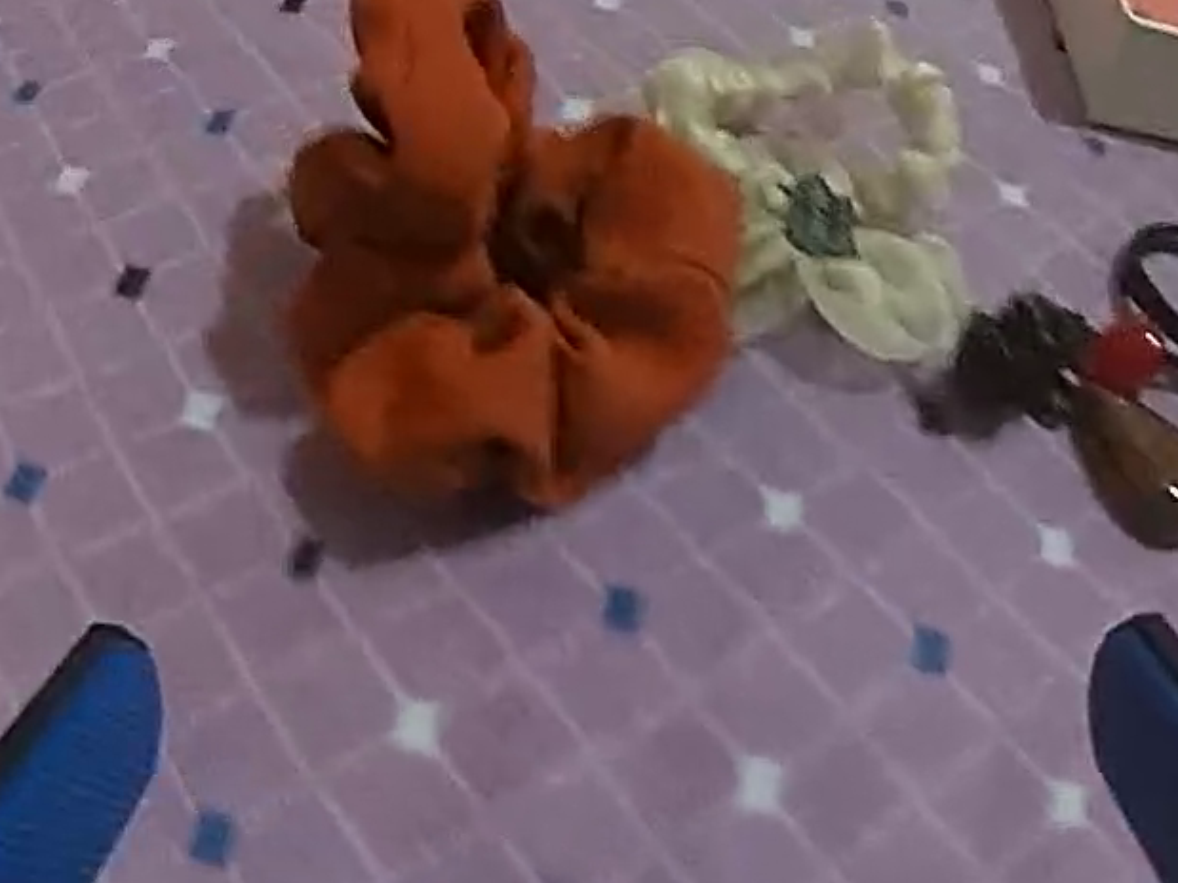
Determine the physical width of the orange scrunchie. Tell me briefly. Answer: I'd say 0.076 metres.
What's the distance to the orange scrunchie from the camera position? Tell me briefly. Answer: Approximately 0.185 metres.
